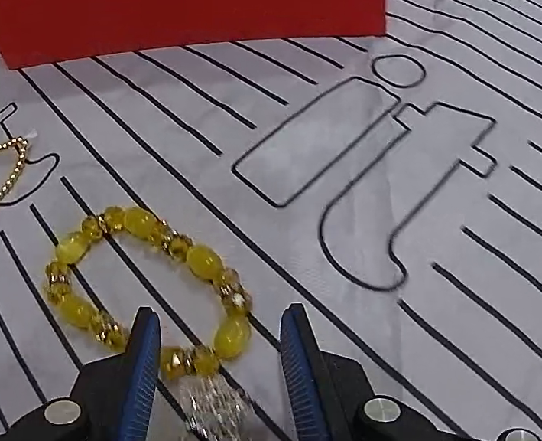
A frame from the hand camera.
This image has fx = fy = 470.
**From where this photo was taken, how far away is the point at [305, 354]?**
10.0 centimetres

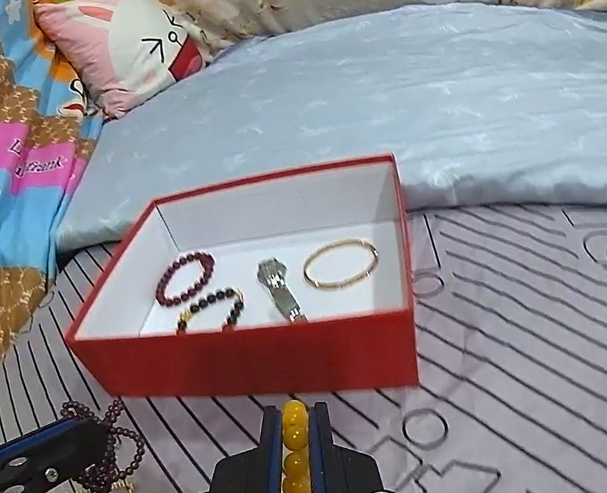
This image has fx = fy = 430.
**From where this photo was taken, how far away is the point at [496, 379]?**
23.2 centimetres

